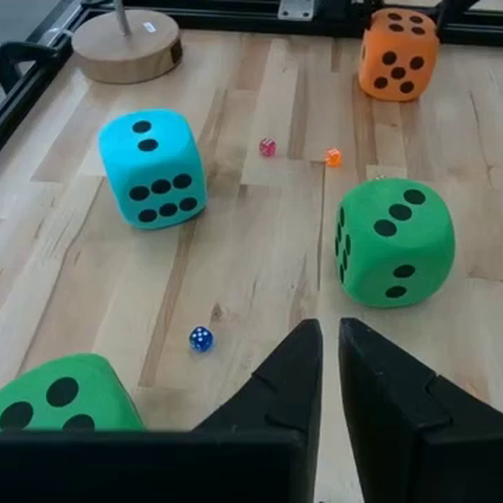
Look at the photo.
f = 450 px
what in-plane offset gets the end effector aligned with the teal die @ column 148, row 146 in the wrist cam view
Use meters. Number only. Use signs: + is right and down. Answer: [-0.132, -0.011]
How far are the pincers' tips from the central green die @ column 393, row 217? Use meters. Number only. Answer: 0.243
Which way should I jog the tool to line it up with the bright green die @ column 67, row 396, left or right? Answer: left
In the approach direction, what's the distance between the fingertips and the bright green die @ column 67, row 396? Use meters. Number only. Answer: 0.110
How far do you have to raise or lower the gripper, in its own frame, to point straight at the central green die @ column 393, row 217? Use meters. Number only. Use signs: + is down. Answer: +0.034
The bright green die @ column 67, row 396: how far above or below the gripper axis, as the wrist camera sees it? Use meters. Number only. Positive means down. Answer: +0.103
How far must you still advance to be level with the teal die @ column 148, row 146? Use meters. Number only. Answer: 0.298
